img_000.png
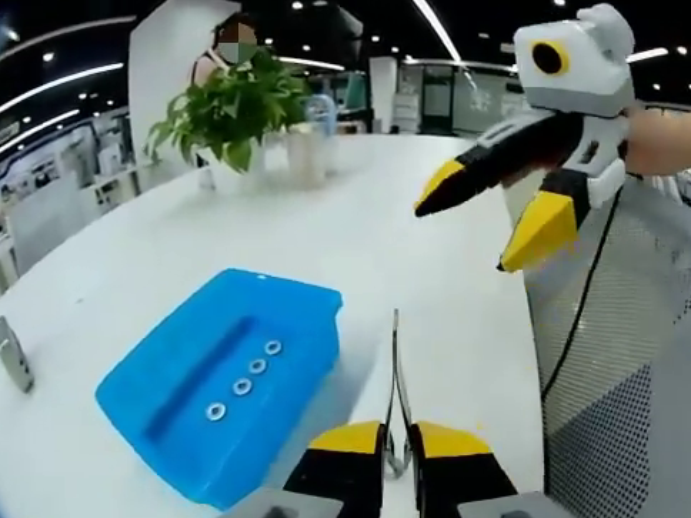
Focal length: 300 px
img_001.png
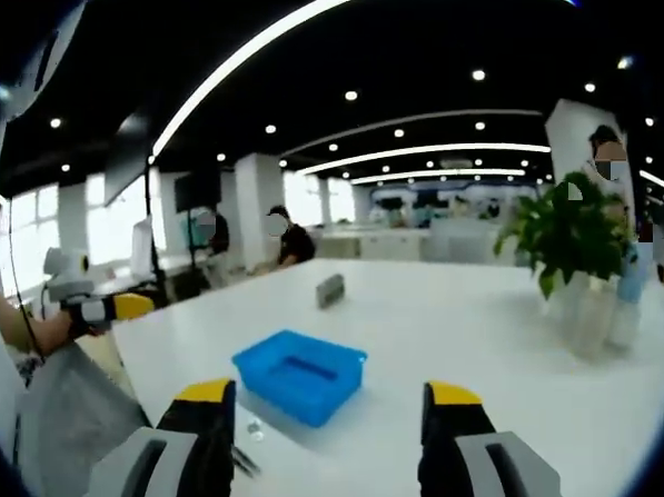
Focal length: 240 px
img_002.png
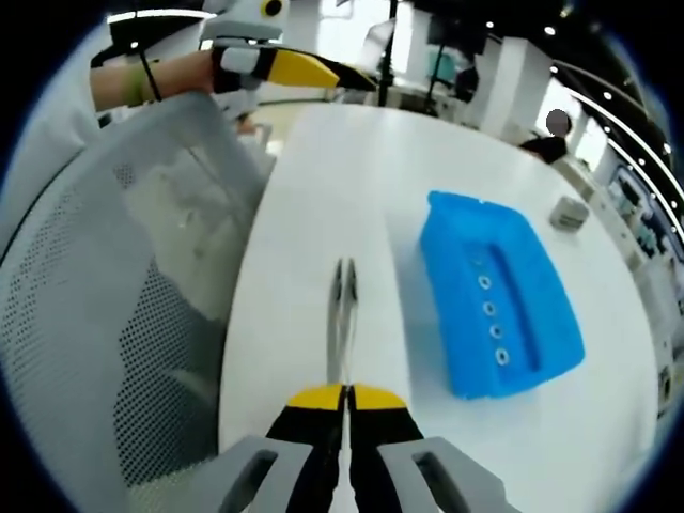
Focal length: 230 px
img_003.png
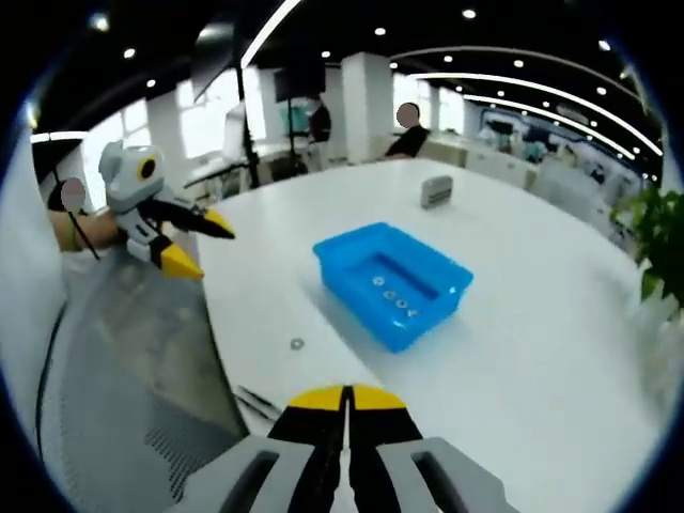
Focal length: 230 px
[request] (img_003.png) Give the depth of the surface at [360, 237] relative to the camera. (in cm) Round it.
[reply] 33 cm.
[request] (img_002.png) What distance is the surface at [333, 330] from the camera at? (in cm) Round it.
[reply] 16 cm.
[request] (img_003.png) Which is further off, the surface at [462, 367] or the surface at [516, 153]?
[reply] The surface at [516, 153].
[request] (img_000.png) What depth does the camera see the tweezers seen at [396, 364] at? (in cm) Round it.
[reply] 21 cm.
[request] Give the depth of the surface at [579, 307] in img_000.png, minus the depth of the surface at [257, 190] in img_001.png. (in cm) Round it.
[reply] -378 cm.
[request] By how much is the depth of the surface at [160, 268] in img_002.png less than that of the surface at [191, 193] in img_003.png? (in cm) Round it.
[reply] 320 cm.
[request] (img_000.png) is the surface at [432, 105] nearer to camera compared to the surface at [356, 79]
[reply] No.
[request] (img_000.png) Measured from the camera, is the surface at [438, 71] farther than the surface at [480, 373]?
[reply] Yes.
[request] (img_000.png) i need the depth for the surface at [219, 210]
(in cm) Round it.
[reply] 59 cm.
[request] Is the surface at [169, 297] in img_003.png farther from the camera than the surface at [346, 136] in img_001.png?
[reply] No.
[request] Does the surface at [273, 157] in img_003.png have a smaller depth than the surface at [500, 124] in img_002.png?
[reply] Yes.
